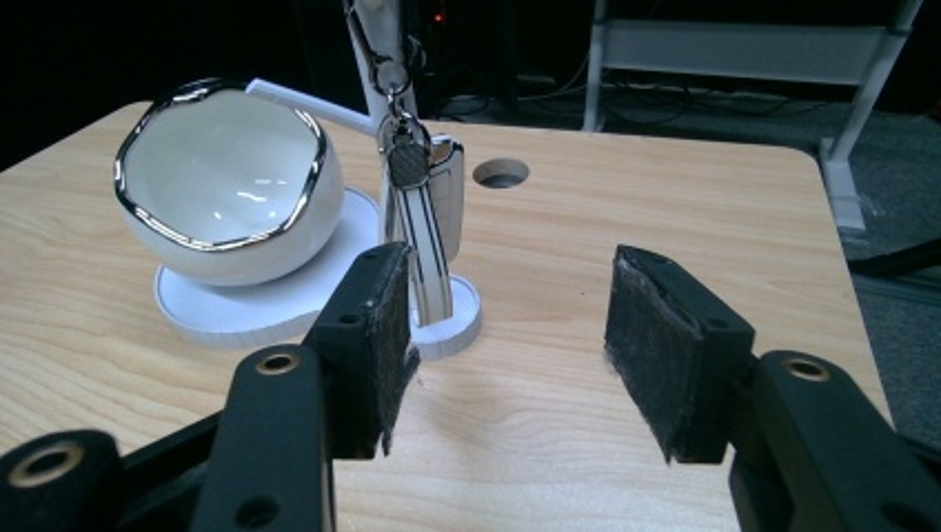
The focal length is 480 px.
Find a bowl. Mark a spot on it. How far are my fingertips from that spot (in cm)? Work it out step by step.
Where the fingertips would meet: pixel (507, 293), depth ~ 11.2 cm
Bowl: pixel (229, 180), depth ~ 35.0 cm
Ahead = object depth - fingertip depth = 35.0 - 11.2 = 23.8 cm
Right of the fingertips ~ -18.3 cm
Down from the fingertips ~ -6.8 cm
Total distance = sqrt(ahead**2 + right**2 + down**2) = sqrt(23.8**2 + (-18.3)**2 + (-6.8)**2) = 30.8 cm
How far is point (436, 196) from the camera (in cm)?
21.7
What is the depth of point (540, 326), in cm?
29.4
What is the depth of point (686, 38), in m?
1.39
